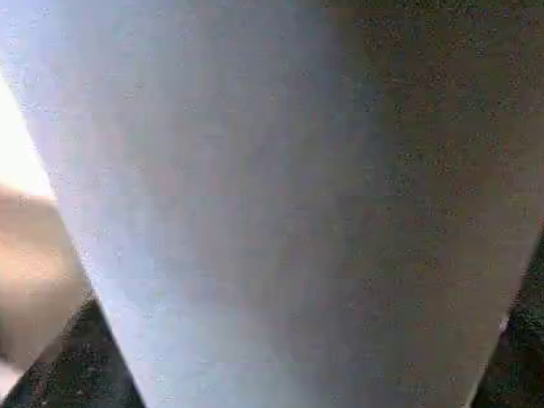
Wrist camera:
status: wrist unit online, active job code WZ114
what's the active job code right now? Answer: the active job code is WZ114.
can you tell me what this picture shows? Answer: it's a blurry close-up of a smooth grey surface that narrows toward the bottom and shades to brown on the right, with dark patches in the lower corners and a bright spot at the left edge.
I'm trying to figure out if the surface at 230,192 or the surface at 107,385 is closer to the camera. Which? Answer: Looks like the surface at 230,192.
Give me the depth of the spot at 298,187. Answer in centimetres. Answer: I'd say 4.4 cm.
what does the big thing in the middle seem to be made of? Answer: it's too blurry and close up to tell what it's made of.
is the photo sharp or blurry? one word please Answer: blurry
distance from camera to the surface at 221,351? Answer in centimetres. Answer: The surface at 221,351 sits about 5.5 cm away.
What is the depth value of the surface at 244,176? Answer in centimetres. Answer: Somewhere near 4.4 cm.
